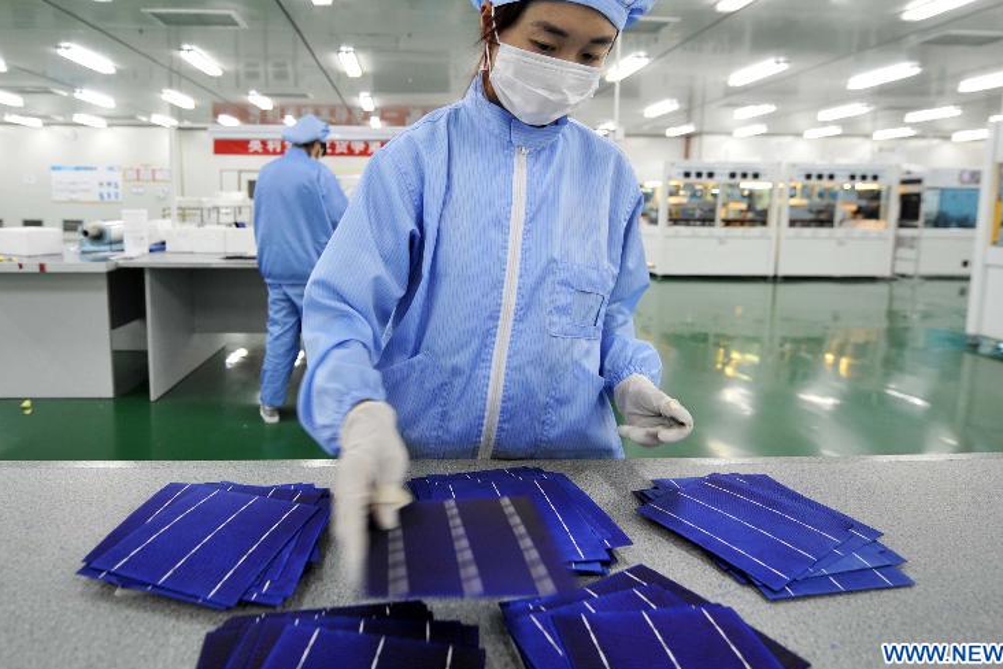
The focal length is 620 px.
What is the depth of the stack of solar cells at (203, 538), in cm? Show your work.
Edge pixels: (90, 552), (312, 557)
True size ≈ 28.4 cm
Apparent size = √((312 - 90)² + (557 - 552)²) = 222 px
Distance from the camera = focal length × true size / apparent size = 620 × 28.4 / 222 = 79.3 cm
